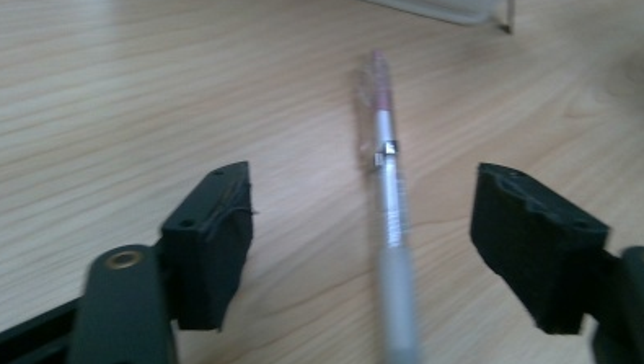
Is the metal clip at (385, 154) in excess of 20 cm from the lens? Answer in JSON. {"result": false}
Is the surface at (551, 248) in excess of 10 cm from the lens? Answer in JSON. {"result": false}
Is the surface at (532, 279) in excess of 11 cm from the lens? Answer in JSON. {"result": false}
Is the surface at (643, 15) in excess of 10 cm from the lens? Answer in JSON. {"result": true}
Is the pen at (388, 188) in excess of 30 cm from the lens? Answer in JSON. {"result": false}
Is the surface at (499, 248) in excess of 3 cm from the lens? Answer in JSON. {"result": true}
